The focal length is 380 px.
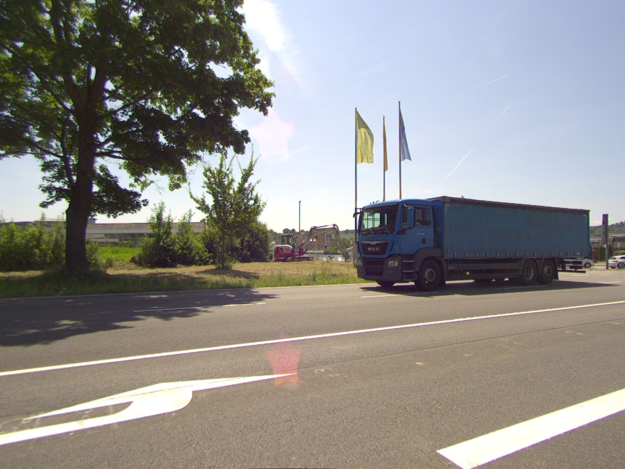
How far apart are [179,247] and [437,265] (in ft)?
70.4

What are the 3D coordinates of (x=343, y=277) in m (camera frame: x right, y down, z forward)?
(1.31, 1.78, 16.58)

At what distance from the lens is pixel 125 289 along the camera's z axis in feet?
39.3

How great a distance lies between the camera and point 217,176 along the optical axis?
2084 centimetres

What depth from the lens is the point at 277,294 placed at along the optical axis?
10.7 m

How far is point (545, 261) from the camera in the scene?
16.7 meters

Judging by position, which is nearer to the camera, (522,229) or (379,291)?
(379,291)

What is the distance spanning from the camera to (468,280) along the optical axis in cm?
1635

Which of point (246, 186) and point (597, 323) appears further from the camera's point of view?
point (246, 186)

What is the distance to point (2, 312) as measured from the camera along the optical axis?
736 centimetres

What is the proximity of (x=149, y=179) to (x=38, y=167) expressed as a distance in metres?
7.53

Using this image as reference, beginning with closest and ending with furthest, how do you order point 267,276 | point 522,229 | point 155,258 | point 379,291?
point 379,291 < point 522,229 < point 267,276 < point 155,258

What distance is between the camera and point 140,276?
14612 millimetres

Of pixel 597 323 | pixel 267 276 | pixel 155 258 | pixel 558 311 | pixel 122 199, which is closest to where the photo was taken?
pixel 597 323

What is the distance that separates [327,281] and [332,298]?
5.13m

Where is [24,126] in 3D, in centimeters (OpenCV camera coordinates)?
(-964, -346, 1242)

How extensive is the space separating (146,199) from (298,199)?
27073mm

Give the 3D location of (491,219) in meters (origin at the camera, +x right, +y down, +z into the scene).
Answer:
(6.71, -0.54, 14.83)

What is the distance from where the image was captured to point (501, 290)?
1209cm

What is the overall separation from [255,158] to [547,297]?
1479cm

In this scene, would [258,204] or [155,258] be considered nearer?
[258,204]

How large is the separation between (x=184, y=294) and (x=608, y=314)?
9.97m

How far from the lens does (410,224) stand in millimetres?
12977
